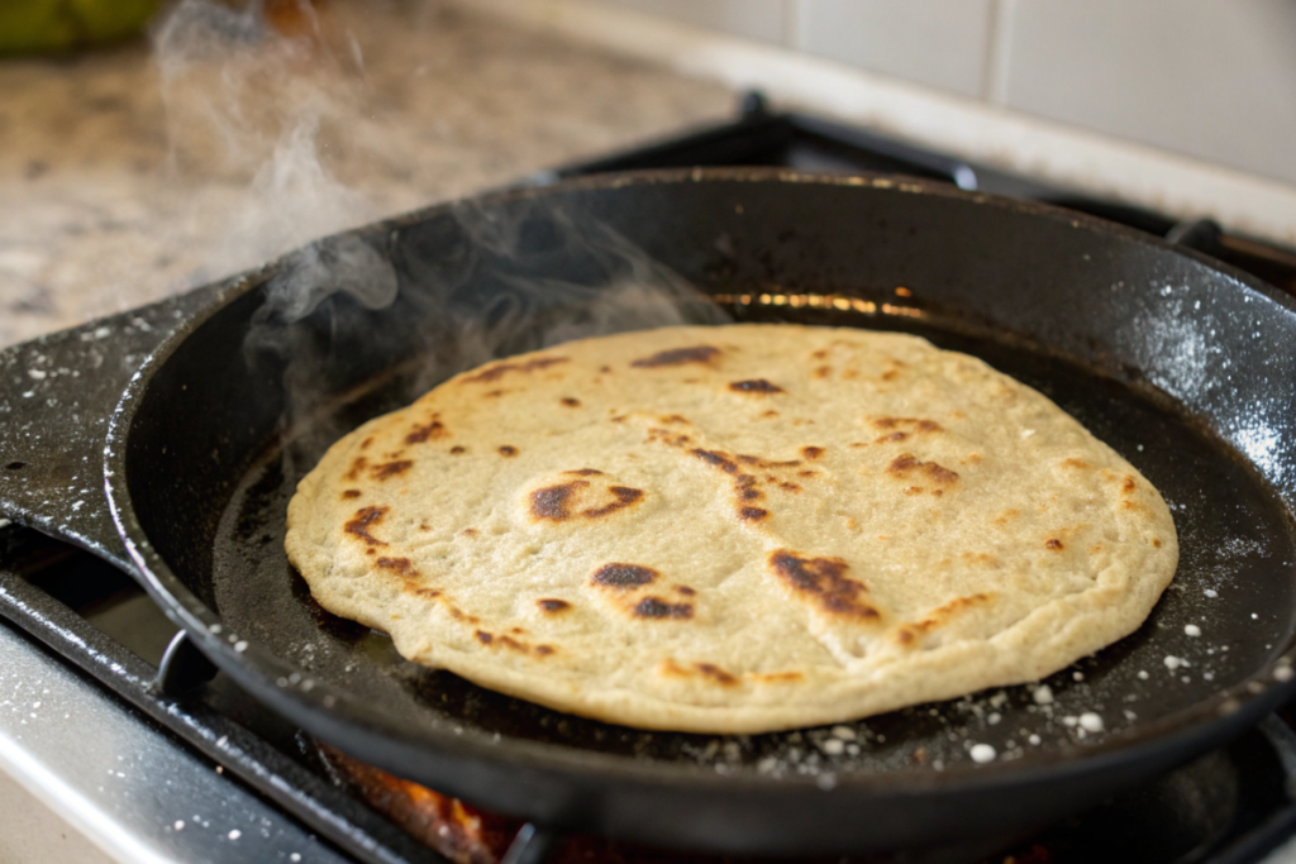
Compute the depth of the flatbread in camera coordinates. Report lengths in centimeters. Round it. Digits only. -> 37
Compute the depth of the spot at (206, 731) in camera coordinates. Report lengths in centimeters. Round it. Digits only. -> 33
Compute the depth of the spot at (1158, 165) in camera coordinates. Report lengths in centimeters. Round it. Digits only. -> 53
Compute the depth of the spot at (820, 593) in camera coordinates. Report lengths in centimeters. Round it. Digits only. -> 35
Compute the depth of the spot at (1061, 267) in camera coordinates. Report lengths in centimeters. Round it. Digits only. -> 45
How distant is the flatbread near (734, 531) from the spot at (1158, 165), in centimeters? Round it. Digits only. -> 23
